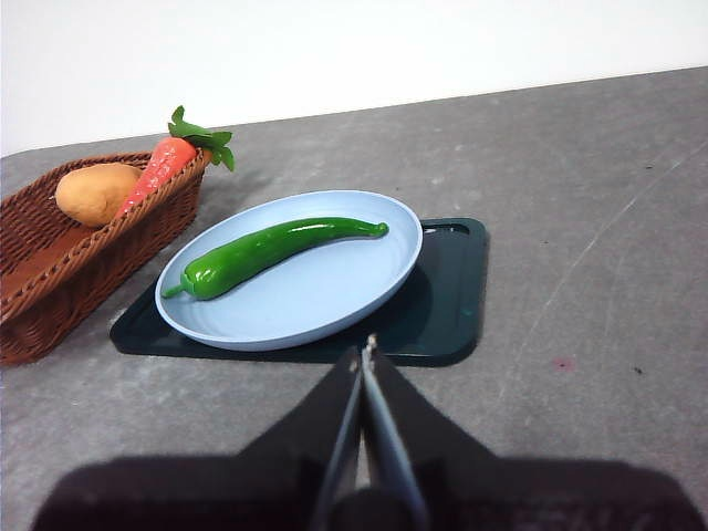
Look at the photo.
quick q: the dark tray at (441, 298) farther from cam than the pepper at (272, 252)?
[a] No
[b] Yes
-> a
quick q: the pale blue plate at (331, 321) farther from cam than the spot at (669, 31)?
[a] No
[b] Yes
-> a
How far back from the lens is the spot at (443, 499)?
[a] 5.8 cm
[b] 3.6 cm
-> a
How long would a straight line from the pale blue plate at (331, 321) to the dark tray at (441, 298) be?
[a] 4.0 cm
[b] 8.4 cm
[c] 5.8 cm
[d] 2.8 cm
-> b
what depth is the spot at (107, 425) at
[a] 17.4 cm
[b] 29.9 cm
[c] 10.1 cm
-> b
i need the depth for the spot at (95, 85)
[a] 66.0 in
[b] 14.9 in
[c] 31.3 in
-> c
